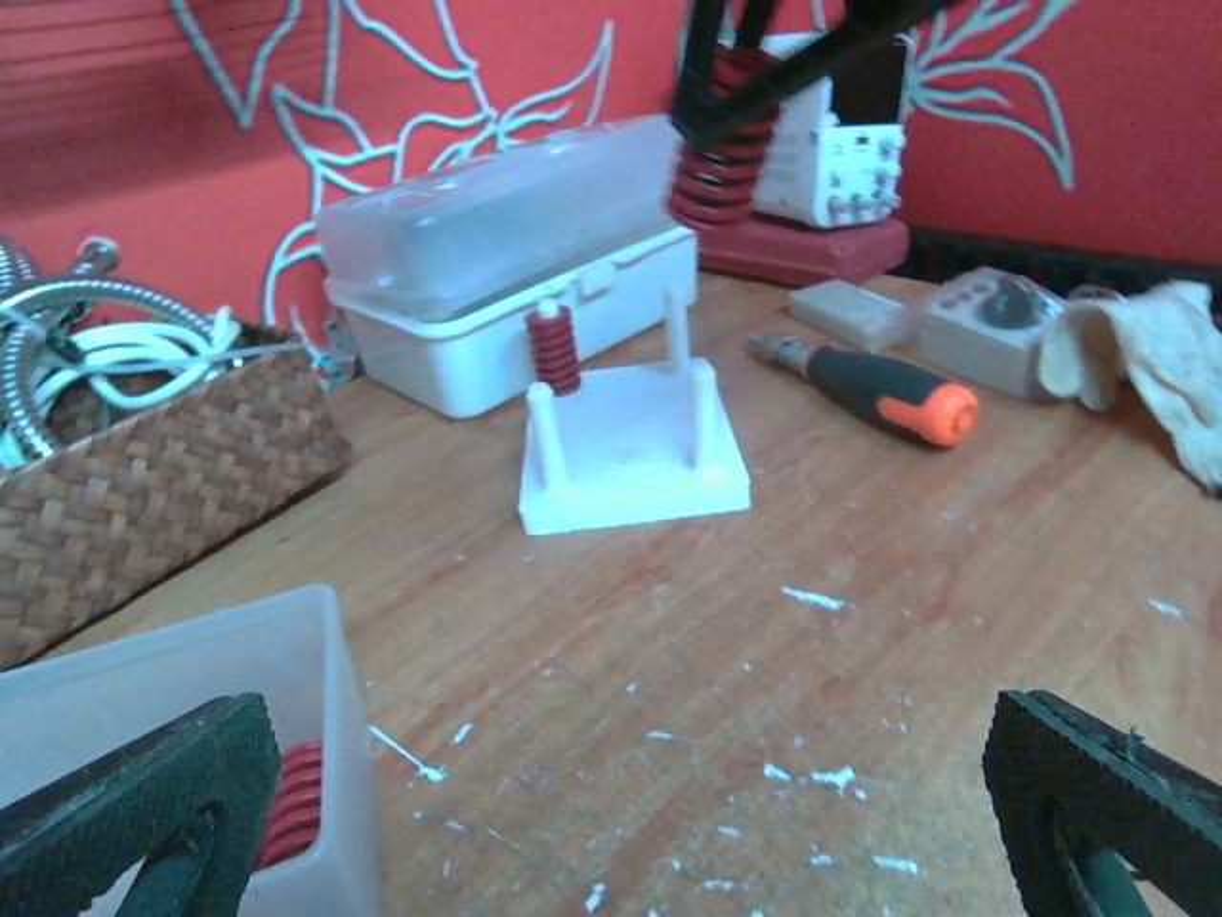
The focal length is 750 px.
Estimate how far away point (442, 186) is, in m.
0.503
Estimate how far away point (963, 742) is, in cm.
26.0
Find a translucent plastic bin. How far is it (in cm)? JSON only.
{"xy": [69, 707], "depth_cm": 24.8}
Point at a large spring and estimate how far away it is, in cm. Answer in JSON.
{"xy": [548, 325], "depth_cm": 46.2}
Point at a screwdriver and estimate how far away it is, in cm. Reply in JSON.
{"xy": [898, 396], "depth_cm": 41.1}
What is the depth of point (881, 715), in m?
0.273
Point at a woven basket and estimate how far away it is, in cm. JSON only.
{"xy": [104, 516], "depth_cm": 34.8}
